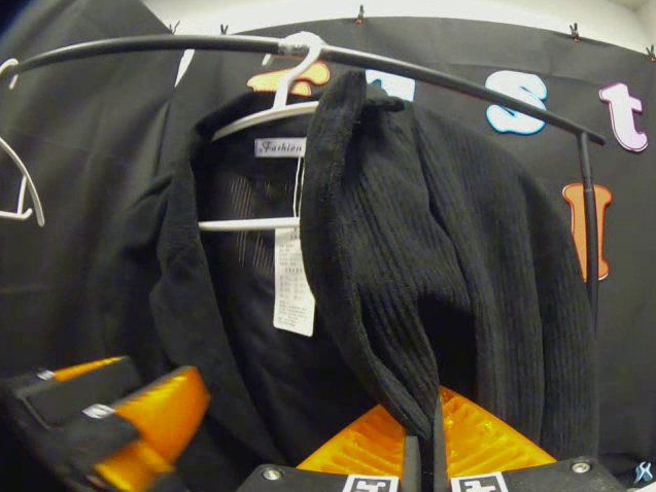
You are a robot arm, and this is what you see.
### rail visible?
yes

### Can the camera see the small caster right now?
no

